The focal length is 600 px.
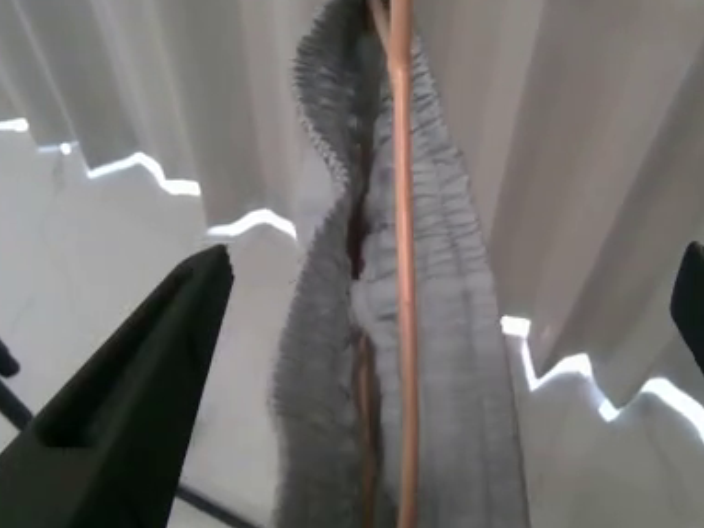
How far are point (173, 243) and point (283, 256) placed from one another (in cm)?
26.1

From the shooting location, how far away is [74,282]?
135.8 cm

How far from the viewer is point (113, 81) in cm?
139.0

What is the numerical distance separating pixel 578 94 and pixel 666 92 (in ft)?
0.390

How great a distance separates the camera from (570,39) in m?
0.768

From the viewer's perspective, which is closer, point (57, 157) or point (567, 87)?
point (567, 87)

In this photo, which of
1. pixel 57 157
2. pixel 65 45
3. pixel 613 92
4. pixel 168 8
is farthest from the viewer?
pixel 57 157

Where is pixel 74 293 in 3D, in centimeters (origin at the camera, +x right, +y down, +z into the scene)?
(-59.9, 6.5, 134.0)

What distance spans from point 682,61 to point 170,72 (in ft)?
2.893

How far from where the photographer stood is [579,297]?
1022 mm

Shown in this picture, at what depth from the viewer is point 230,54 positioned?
1136mm

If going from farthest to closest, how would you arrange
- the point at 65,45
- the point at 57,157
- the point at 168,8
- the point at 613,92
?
the point at 57,157, the point at 65,45, the point at 168,8, the point at 613,92

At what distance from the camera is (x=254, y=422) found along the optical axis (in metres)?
1.149

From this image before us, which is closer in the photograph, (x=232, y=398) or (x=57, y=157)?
(x=232, y=398)

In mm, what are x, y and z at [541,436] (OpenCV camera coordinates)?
(375, 342, 1133)

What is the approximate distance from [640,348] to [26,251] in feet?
4.375

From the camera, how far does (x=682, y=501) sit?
3.441ft

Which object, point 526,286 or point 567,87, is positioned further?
point 526,286

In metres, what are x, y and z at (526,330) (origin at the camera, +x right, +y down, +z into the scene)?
(0.371, 0.140, 1.226)

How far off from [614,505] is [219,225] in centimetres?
104.8

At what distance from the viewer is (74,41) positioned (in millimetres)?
1328

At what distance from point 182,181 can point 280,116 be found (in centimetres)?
43.1

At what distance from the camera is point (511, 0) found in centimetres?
78.1
